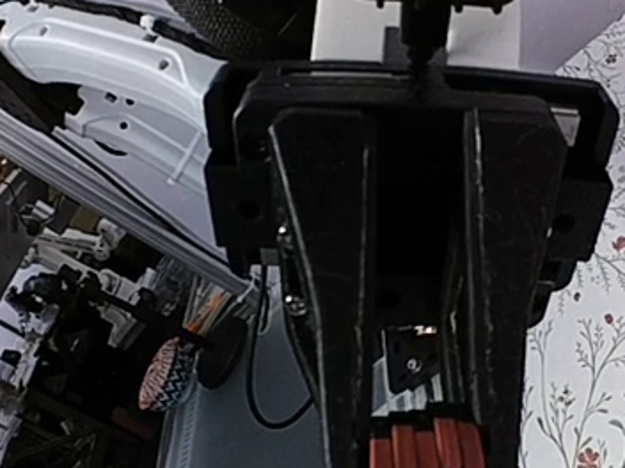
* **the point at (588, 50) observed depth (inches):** 21.3
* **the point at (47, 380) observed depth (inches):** 128.9
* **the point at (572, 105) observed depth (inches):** 5.5
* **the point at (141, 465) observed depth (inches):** 118.5
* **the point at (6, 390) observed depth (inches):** 118.1
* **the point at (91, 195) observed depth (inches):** 29.0
